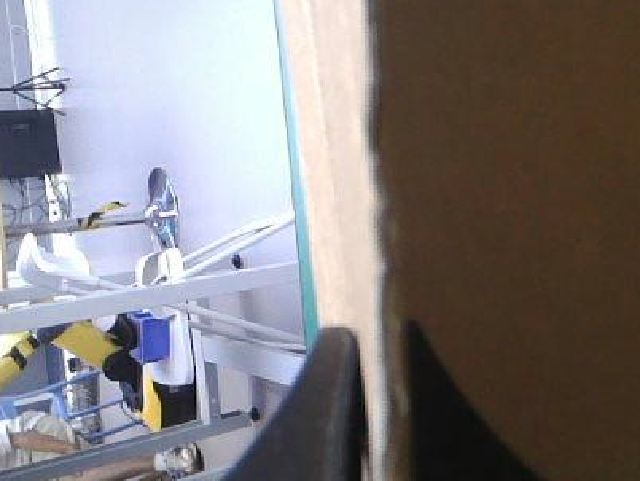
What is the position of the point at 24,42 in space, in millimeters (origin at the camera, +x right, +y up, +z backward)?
(-1978, 1339, -5350)

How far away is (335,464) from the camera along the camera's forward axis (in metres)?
0.081

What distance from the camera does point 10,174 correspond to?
5.175 m

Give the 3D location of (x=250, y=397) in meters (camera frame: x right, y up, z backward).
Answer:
(-0.233, -0.531, -2.763)

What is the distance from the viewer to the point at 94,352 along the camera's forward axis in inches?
129.92

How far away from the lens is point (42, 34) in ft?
17.589

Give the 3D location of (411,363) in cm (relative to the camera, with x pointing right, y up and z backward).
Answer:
(1.2, -1.6, -10.1)

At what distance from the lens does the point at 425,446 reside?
83 millimetres

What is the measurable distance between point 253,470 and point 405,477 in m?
0.015

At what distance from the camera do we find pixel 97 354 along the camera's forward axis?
3301 mm

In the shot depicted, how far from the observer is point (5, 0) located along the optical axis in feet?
17.403

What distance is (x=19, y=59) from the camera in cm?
532.2

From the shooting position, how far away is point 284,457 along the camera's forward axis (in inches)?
3.26

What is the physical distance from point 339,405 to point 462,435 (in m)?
0.015

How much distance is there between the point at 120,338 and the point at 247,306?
2.810 feet
